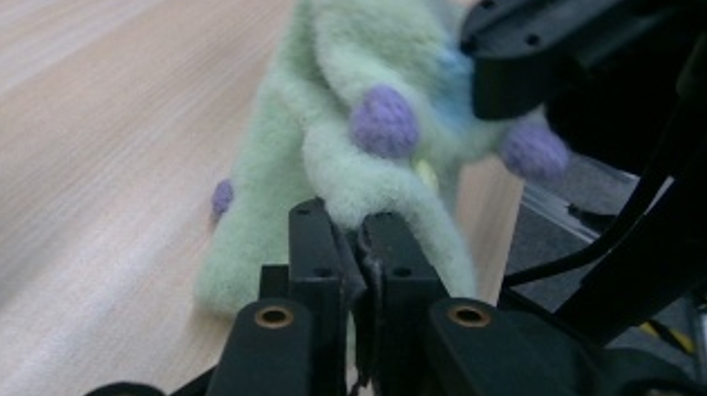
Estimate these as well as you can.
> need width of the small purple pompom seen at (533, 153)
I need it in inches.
0.6 in
